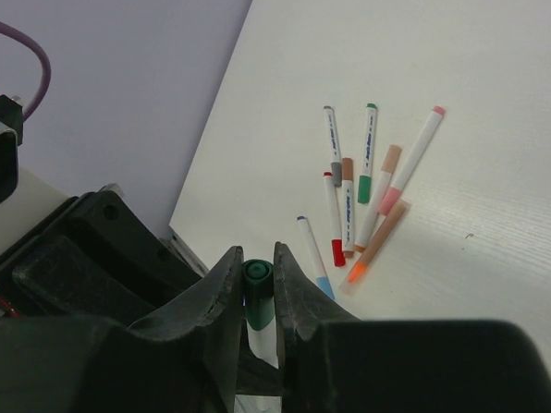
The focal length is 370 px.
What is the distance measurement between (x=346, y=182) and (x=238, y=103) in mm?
369

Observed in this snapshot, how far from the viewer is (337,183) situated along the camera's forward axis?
0.450m

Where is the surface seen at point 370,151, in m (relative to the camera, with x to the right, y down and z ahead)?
(0.109, -0.063, 0.423)

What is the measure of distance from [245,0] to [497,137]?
2.226 feet

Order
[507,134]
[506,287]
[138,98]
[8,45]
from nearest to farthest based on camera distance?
[506,287] → [507,134] → [8,45] → [138,98]

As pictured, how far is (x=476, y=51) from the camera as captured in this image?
0.350 metres

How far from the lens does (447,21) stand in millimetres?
384

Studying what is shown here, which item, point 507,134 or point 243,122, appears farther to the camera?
point 243,122

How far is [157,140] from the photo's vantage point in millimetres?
790

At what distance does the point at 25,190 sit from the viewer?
0.159m

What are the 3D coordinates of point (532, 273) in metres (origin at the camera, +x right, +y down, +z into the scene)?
(0.193, 0.050, 0.273)

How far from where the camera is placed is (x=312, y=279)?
0.450 metres

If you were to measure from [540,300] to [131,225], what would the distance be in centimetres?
28.4

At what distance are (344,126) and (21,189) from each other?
1.260ft

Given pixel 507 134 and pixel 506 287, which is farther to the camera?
pixel 507 134

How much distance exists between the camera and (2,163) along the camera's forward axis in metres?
0.139

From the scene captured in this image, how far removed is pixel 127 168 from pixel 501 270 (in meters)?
0.706

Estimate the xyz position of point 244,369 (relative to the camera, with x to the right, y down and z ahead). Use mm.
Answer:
(-14, 74, 165)

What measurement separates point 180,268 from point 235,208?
1.477ft

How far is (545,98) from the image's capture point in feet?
0.964

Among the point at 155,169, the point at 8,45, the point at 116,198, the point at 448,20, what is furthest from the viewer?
the point at 155,169

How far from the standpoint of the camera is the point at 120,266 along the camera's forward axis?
17.2cm

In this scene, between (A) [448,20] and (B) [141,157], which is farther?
(B) [141,157]
